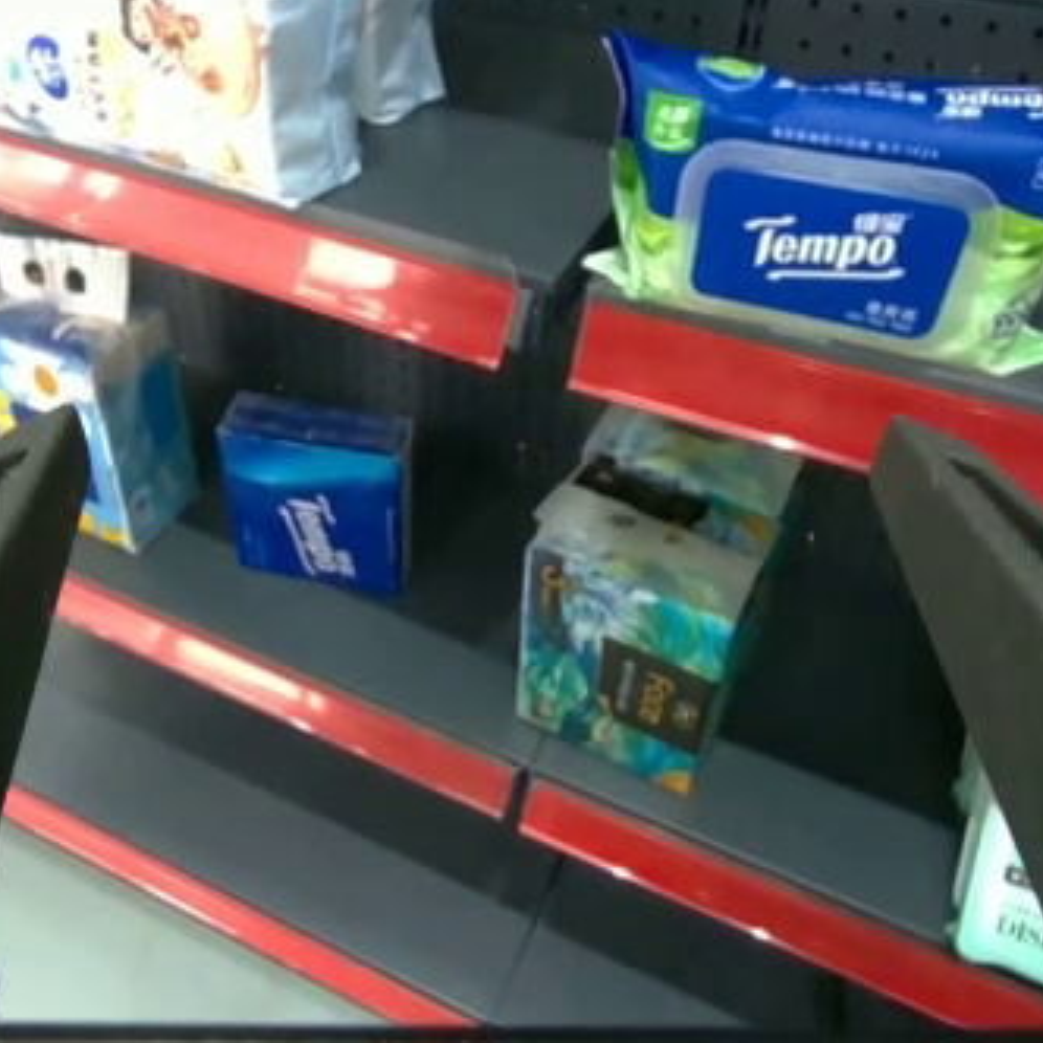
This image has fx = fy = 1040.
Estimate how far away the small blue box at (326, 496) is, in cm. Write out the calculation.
Real span ~ 15.8 cm
Endpoints: (222, 479), (408, 510)
Apparent span = sqrt((408 - 222)**2 + (510 - 479)**2) = 189 px
Depth = focal length * real span / apparent span = 1040 * 15.8 / 189 = 86.9 cm
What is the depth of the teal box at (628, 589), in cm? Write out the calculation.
Real span ~ 13.8 cm
Endpoints: (525, 556), (743, 626)
Apparent span = sqrt((743 - 525)**2 + (626 - 556)**2) = 229 px
Depth = focal length * real span / apparent span = 1040 * 13.8 / 229 = 62.7 cm
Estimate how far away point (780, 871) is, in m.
0.692
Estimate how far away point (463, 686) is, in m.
0.824
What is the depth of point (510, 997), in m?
1.042
